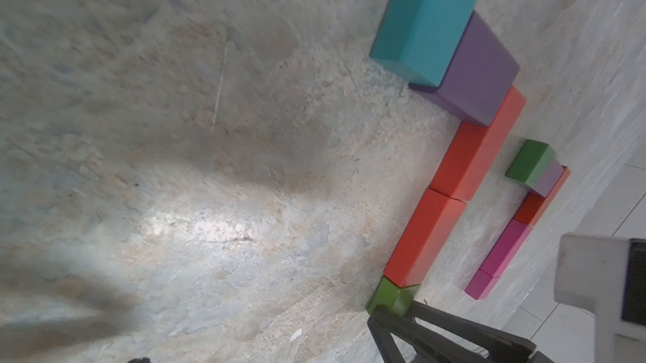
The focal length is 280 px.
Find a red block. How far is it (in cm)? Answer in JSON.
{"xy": [439, 210], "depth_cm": 16.5}
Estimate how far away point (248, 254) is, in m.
0.115
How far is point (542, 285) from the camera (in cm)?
59.6
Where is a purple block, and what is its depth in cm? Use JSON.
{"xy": [470, 93], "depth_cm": 12.4}
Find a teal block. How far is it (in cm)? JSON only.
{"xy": [428, 13], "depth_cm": 9.2}
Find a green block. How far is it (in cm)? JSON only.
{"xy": [395, 298], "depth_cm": 18.5}
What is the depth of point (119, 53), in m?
0.065
